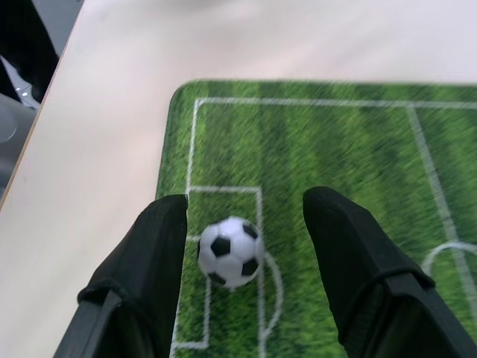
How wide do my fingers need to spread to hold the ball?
0.023 m
